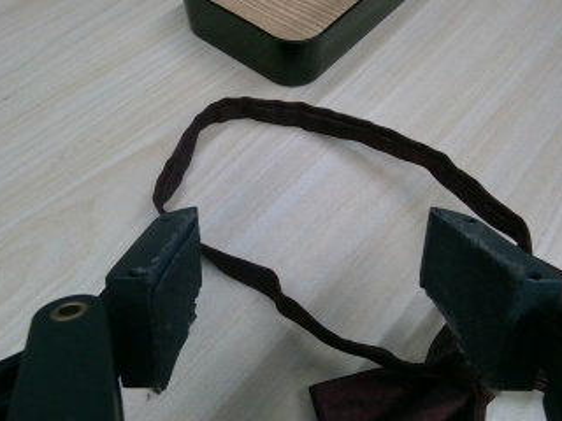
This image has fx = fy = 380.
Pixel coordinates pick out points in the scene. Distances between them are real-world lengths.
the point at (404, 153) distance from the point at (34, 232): 0.18 m
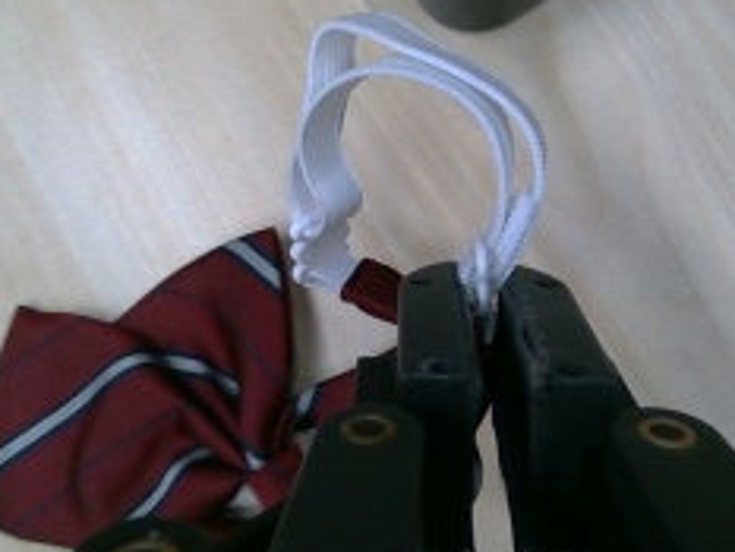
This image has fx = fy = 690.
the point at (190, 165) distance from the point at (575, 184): 0.11 m
